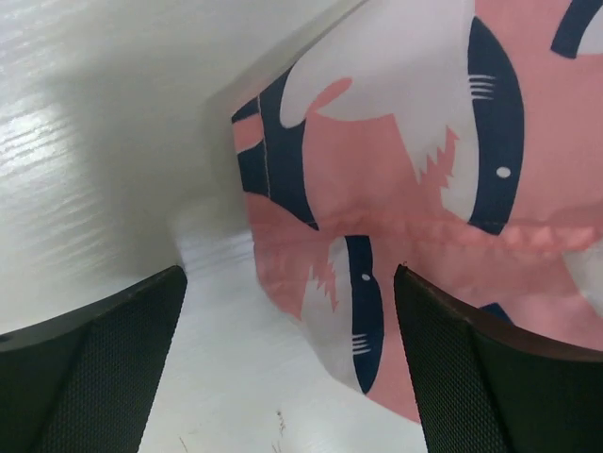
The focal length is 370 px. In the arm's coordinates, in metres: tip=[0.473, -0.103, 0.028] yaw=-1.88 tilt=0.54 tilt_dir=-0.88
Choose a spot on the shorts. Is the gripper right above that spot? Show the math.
Shorts: at (377, 236)
Spot straight below the gripper: (280, 260)
Gap right in the picture ≈ 0.038 m
Gap up in the picture ≈ 0.011 m
Picture right, in the arm's axes = (cos(yaw), sin(yaw)) = (cos(-1.88), sin(-1.88)) = (-0.304, -0.953)
Picture up, in the arm's axes = (-sin(yaw), cos(yaw)) = (0.953, -0.304)
Move = gap right * picture right + gap up * picture up = 0.038 * (-0.304, -0.953) + 0.011 * (0.953, -0.304) = (-0.001, -0.040) m
Goal = tip + move = (0.473, -0.103) + (-0.001, -0.040) = (0.472, -0.143) m
Length of the move = sqrt((-0.001)^2 + (-0.040)^2) = 0.040 m
Lined up (within 0.02 m)? 0.040 >= 0.02, so no
